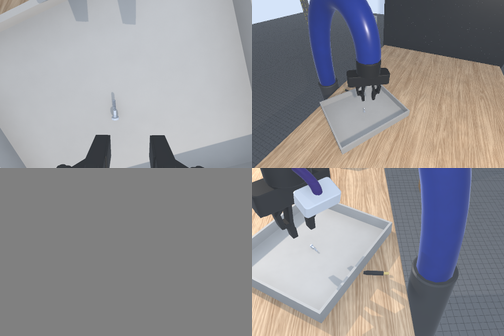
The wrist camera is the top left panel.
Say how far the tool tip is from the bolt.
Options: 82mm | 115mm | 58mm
58mm
